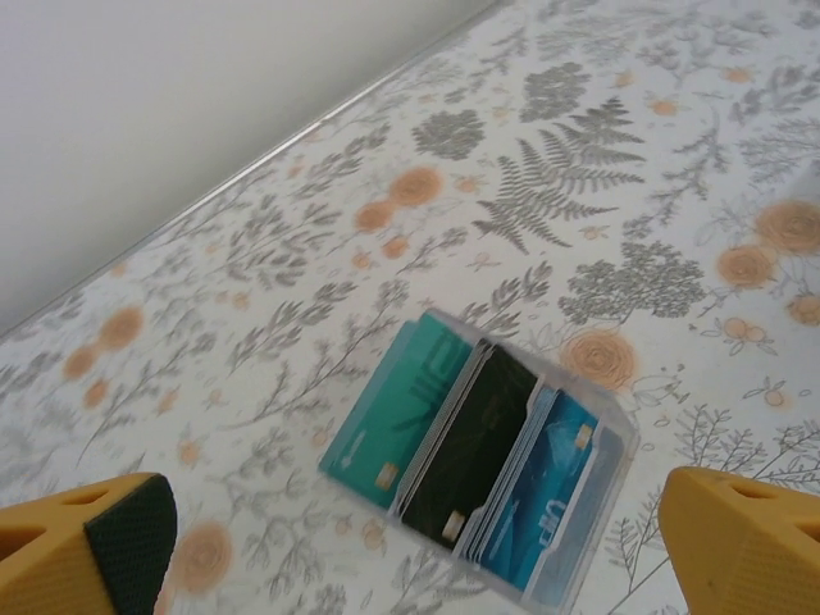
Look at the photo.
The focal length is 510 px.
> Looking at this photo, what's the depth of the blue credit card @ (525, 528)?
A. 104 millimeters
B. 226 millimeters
B
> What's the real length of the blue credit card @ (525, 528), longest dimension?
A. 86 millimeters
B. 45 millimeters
A
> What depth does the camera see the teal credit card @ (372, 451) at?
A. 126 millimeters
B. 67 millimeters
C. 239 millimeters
C
